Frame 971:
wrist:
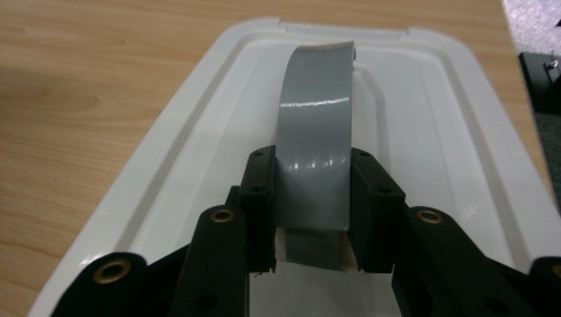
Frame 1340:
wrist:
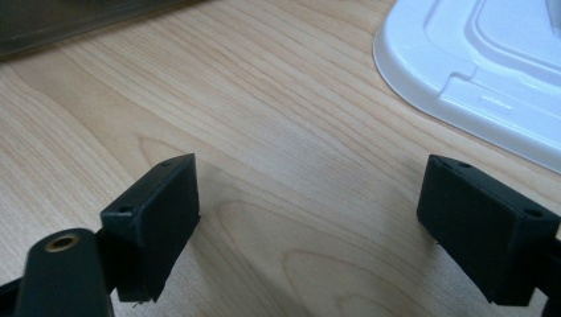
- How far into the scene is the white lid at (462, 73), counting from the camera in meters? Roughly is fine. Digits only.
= 0.12
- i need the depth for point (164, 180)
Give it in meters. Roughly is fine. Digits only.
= 0.07
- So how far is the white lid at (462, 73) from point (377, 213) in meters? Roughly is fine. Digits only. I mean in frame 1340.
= 0.07
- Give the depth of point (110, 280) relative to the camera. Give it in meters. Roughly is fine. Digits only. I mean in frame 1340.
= 0.06
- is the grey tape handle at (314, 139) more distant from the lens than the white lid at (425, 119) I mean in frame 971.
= no
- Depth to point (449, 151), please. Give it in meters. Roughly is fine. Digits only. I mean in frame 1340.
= 0.11
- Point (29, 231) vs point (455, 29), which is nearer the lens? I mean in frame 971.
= point (29, 231)
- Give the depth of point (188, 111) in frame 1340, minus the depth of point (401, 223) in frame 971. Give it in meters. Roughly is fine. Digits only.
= 0.05
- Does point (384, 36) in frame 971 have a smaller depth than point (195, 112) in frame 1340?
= no
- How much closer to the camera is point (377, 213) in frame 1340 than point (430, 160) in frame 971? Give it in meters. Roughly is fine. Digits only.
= 0.06
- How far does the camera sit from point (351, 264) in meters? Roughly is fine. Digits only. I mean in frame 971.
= 0.11
